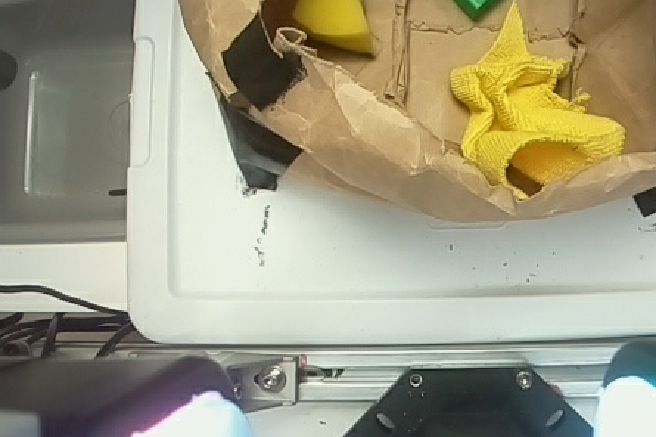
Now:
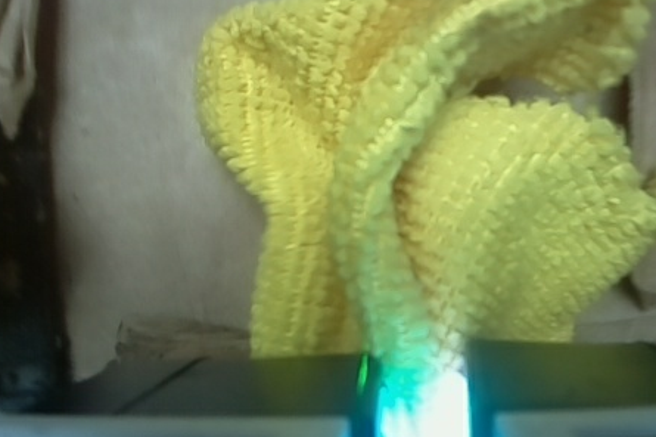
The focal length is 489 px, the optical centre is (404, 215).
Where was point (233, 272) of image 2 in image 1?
[450, 143]
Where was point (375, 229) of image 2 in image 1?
[493, 126]
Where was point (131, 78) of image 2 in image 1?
[426, 89]
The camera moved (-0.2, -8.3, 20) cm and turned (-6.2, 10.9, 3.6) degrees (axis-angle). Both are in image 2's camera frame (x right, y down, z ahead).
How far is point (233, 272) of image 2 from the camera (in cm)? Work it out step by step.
Match in image 1: (450, 143)
Lens distortion: small
Corrected for the turn = (450, 143) rotated by (6.2, -10.9, -3.6) degrees = (350, 88)
Disparity in y = 88 − 272 = -184 px
Pixels from centre = 88 − 215 = -127 px
Depth = (focal length × move down − pixels from centre × move ahead) / disparity = (489 × (-8.3) − (-127) × 20) / (-184) = (-4058.7 − (-2540)) / (-184) = -1518.7 / (-184) = 8.3 cm
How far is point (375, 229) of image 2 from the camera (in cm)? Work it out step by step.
Match in image 1: (493, 126)
Lens distortion: small
Corrected for the turn = (493, 126) rotated by (6.2, -10.9, -3.6) degrees = (393, 69)
Disparity in y = 69 − 229 = -160 px
Pixels from centre = 69 − 215 = -146 px
Depth = (focal length × move down − pixels from centre × move ahead) / disparity = (489 × (-8.3) − (-146) × 20) / (-160) = (-4058.7 − (-2920)) / (-160) = -1138.7 / (-160) = 7.1 cm
